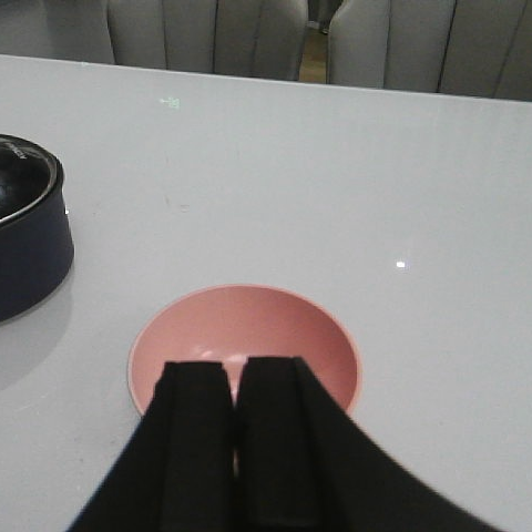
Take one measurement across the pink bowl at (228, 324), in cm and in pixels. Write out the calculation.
True size ≈ 13.3 cm
Edges: (130, 349), (353, 347)
Size in the image = sqrt((353 - 130)^2 + (349 - 347)^2) = 223 px
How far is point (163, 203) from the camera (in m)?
0.566
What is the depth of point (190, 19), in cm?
132.2
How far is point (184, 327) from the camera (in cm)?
36.4
